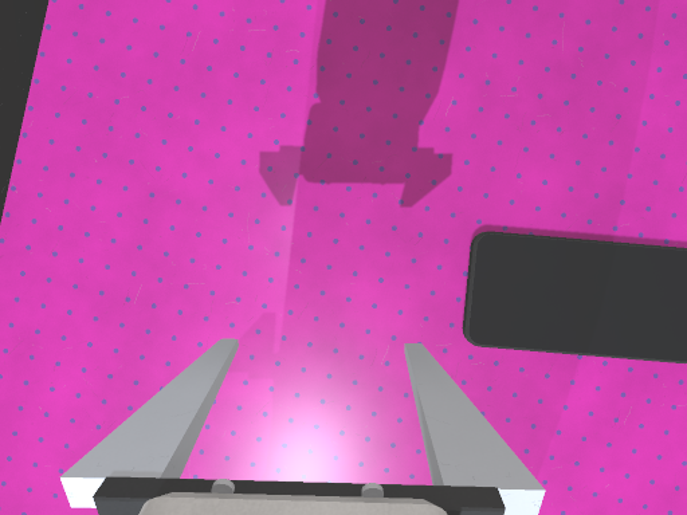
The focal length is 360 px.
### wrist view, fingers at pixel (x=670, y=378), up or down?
Down.

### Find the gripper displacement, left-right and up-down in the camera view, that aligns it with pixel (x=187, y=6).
Left 9.7 centimetres, up 15.9 centimetres.

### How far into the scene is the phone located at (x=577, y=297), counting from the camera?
24.1 centimetres.

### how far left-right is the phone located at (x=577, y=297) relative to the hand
Right 16.4 centimetres.

